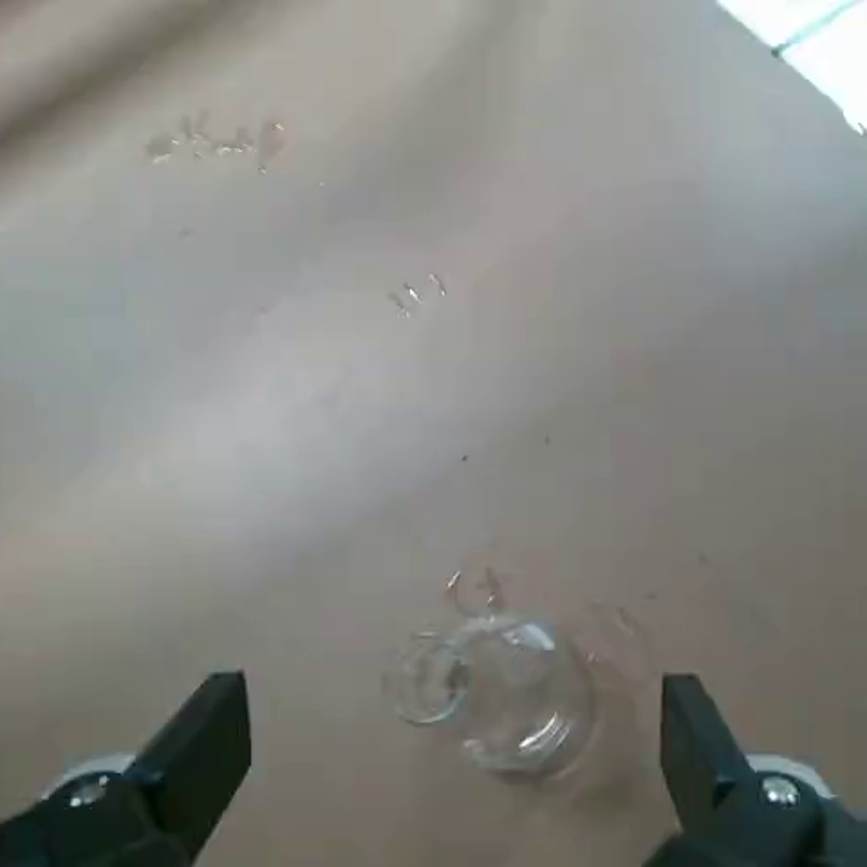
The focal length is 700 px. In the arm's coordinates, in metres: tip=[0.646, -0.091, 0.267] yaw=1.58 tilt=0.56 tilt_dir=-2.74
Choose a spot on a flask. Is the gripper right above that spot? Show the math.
Flask: pixel (519, 694)
Spot straight below the gripper: (596, 709)
Offset right in the image ~ -0.044 m
Offset up in the image ~ 0.008 m
Image right, in the arm's axes = (cos(yaw), sin(yaw)) = (cos(1.58), sin(1.58)) = (-0.009, 1.000)
Image up, in the arm's axes = (-sin(yaw), cos(yaw)) = (-1.000, -0.009)
Move = offset right * image right + offset up * image up = -0.044 * (-0.009, 1.000) + 0.008 * (-1.000, -0.009) = (-0.008, -0.044) m
New position = tip + move = (0.646, -0.091) + (-0.008, -0.044) = (0.638, -0.135) m
Distance to move = sqrt((-0.008)**2 + (-0.044)**2) = 0.045 m
Lined up (within 0.02 m)? 0.045 >= 0.02, so no
